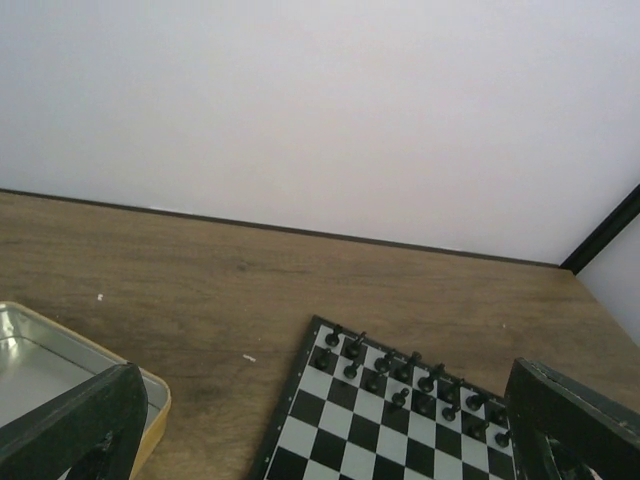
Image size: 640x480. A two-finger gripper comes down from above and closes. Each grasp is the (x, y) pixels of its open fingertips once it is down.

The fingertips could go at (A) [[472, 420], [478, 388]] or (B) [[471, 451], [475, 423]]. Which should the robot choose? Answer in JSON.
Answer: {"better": "A", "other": "misses"}

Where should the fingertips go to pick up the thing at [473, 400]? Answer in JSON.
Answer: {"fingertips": [[464, 388], [486, 417]]}

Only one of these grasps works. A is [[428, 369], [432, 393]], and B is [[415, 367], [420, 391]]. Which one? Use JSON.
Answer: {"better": "A", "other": "slips"}

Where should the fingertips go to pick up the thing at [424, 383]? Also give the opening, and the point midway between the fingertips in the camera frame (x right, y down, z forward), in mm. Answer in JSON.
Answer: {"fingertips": [[426, 369], [432, 393]], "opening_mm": 31, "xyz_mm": [125, 164, 464]}

